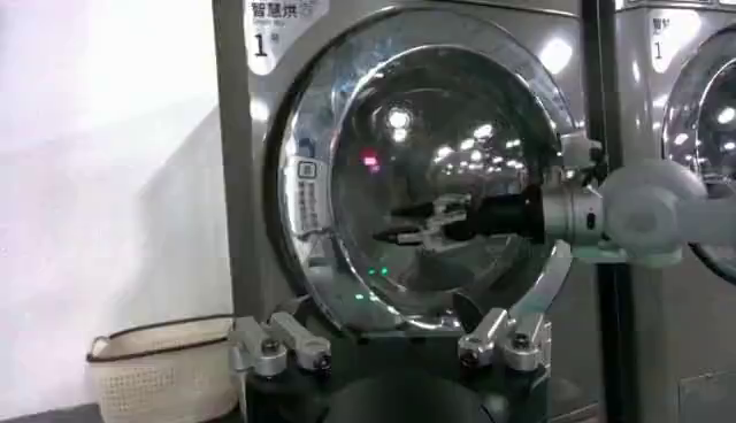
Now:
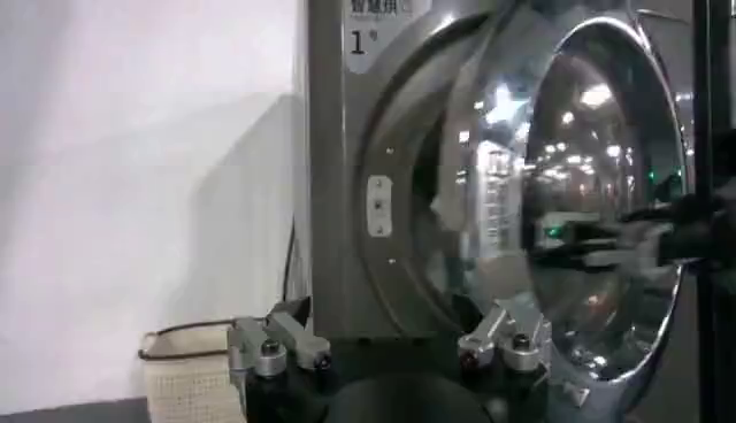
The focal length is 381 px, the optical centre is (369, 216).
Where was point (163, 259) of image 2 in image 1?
[112, 263]
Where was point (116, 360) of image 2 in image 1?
[66, 366]
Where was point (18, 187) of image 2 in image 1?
out of view
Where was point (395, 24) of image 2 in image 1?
[295, 27]
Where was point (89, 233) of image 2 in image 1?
[30, 242]
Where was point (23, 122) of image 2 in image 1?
out of view
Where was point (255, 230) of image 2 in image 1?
[206, 229]
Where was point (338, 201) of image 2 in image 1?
[250, 196]
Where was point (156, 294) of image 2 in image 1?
[106, 299]
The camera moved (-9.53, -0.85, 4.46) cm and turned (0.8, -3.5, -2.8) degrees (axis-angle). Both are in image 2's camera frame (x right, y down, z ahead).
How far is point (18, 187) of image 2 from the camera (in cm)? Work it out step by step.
In image 1: out of view, so can't triangulate
Depth ≈ 108.9 cm
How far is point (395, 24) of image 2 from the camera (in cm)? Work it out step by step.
In image 1: (295, 27)
Lens distortion: small
Corrected for the turn = (295, 27) rotated by (-0.8, 3.5, 2.8) degrees = (328, 33)
Shift in x = 328 - 395 = -67 px
Pixels from centre = 328 - 369 = -41 px
Depth = (focal length * move right - pixels from centre * move ahead) / shift = (381 * (-9.53) - (-41) * 4.46) / (-67) = (-3630.93 - (-182.86)) / (-67) = -3448.07 / (-67) = 51.5 cm
